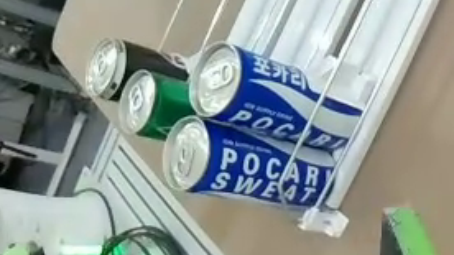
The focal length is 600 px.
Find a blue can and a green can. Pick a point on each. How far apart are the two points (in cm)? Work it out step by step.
Blue can: at (247, 91), depth ≈ 38.7 cm
Green can: at (155, 102), depth ≈ 45.0 cm
Gap in the image plane ≈ 7.1 cm
Depth gap = 45.0 - 38.7 = 6.3 cm
Straight-line distance = √(gap in the image plane² + depth gap²) = √(7.1² + 6.3²) = 9.5 cm
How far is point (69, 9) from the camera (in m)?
0.991
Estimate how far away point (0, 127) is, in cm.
310.1
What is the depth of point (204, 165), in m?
0.388
